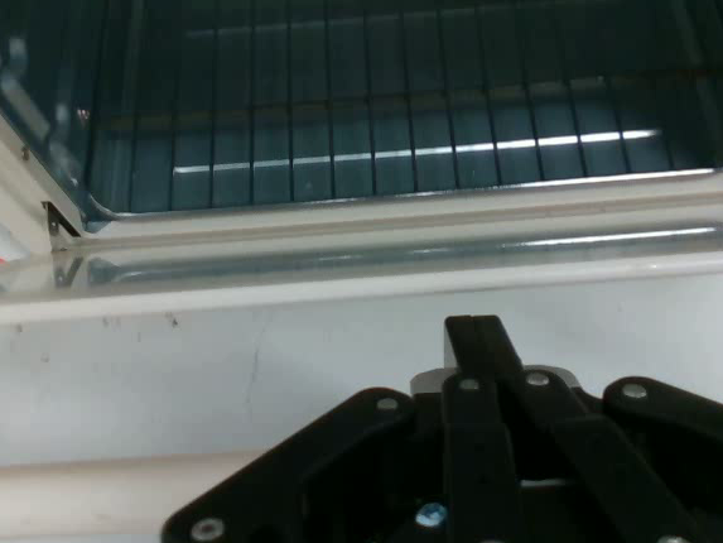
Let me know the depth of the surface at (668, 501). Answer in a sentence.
The depth is 10.3 centimetres.

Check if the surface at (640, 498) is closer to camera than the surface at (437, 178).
yes

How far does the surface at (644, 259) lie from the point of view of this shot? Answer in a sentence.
The depth is 27.3 centimetres.

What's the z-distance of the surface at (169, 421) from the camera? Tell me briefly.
Depth: 42.7 centimetres.

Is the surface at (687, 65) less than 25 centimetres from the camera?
no

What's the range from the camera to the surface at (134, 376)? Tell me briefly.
Roughly 44.1 centimetres.

